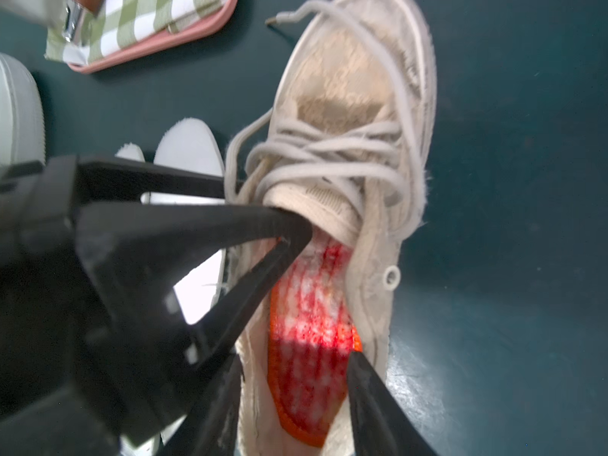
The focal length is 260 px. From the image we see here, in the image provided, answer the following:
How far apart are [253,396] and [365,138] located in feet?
0.41

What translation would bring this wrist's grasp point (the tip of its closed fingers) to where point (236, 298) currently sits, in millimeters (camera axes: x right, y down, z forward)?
(-20, -23, 4)

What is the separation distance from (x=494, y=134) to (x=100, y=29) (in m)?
0.37

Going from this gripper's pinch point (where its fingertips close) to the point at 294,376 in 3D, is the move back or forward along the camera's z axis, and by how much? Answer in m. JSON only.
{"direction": "forward", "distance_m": 0.046}

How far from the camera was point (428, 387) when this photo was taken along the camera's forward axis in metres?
0.17

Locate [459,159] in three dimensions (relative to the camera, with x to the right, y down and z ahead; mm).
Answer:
(97, -40, 168)

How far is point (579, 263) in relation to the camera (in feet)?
0.49

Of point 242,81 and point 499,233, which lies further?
point 242,81

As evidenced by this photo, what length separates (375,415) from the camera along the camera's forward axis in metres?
0.07

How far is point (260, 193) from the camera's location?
0.12 metres

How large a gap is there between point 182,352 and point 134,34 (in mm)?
291

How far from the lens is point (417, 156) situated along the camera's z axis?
117 millimetres

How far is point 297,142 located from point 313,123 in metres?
0.03

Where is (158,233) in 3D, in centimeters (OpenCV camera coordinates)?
(-3.7, 0.1, 6.3)

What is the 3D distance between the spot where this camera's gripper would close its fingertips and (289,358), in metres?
0.05

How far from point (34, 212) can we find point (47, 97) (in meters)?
0.38

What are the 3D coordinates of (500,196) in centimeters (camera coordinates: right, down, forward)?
(11.6, -1.8, 16.1)

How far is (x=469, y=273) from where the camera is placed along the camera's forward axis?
0.538ft

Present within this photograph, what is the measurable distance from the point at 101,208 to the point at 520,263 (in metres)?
0.20

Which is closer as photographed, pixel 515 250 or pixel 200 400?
pixel 200 400

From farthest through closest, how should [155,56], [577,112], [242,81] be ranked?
[155,56], [242,81], [577,112]

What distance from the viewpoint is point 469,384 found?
162 mm

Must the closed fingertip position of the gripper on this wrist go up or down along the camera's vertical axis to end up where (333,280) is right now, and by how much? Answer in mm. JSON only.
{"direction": "up", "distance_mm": 24}

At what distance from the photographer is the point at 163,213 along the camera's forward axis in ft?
0.22

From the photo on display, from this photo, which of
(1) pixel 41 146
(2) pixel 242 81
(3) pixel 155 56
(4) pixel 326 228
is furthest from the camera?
(1) pixel 41 146

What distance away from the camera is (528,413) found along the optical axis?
154 millimetres

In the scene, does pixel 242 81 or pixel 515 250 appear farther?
pixel 242 81
